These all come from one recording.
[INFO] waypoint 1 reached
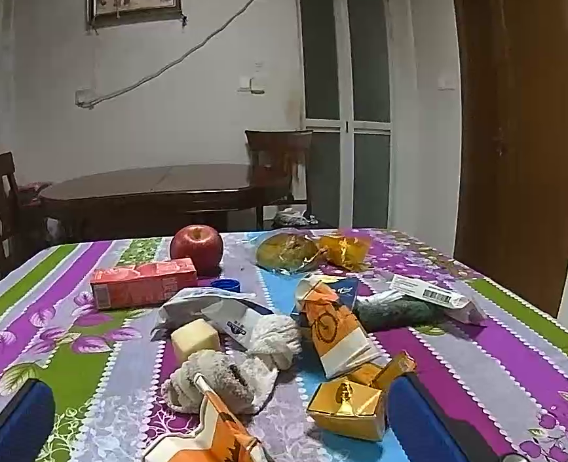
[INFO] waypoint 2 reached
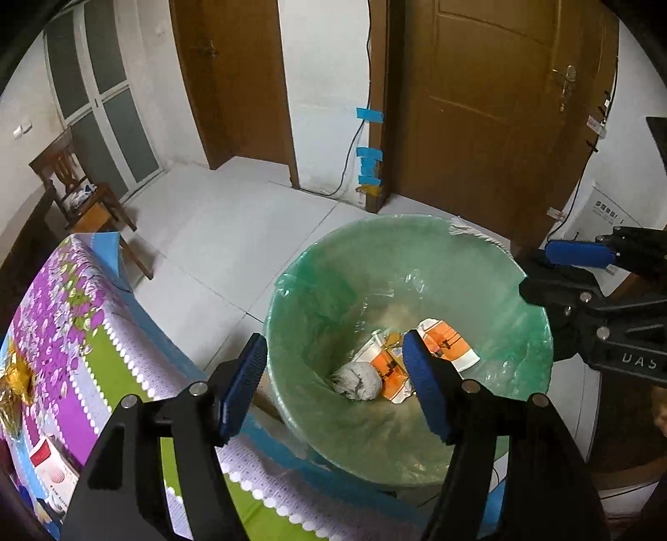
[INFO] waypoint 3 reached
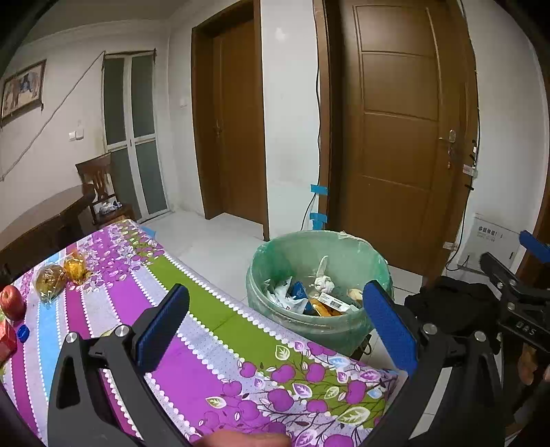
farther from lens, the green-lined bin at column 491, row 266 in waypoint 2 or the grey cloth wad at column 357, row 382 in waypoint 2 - the grey cloth wad
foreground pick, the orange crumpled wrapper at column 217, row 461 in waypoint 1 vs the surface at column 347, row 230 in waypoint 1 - the orange crumpled wrapper at column 217, row 461 in waypoint 1
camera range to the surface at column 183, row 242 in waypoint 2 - 127.9 centimetres
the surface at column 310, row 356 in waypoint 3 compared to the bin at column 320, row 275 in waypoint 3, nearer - the surface at column 310, row 356 in waypoint 3
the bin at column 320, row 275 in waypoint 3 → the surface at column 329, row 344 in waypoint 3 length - 22.0 centimetres
